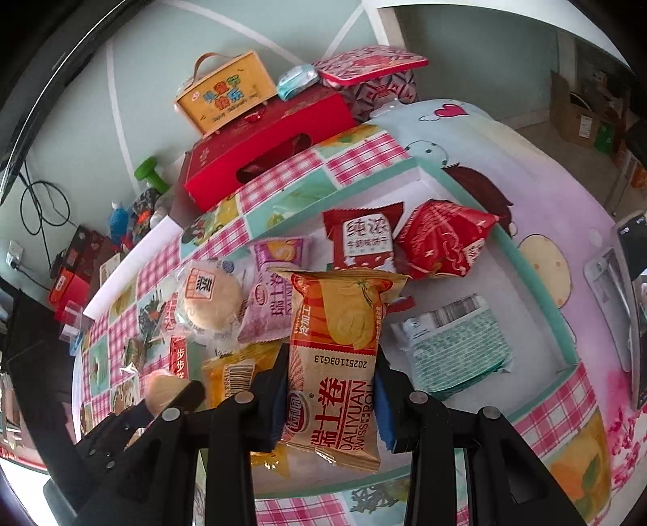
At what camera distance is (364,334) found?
0.097 metres

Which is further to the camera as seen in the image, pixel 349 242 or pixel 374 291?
pixel 349 242

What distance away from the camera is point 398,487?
127 mm

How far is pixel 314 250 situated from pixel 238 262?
80 millimetres

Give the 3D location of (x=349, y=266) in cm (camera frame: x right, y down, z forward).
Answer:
(1.4, -1.2, 15.3)

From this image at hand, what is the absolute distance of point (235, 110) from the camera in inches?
16.36

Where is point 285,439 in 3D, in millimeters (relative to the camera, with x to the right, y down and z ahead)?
(-18, 64, 89)

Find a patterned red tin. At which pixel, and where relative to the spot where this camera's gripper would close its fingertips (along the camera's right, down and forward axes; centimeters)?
[372, 77], offset (7.7, -40.0, 18.6)

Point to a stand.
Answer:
(631, 307)

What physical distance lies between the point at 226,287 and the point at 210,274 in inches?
0.76

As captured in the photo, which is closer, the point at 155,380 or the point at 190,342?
the point at 155,380

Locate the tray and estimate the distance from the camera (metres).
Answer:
[538,283], 0.122 metres

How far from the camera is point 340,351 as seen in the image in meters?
0.095

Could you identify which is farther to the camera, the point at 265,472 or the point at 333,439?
the point at 265,472

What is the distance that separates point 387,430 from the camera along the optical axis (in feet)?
0.231

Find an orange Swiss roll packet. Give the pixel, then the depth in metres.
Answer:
(335,364), 0.093 metres

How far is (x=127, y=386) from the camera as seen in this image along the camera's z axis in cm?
26.7

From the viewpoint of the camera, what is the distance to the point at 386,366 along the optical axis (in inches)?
3.83

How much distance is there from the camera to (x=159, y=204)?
433 mm

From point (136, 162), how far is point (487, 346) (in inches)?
31.43

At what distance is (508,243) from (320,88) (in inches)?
18.17
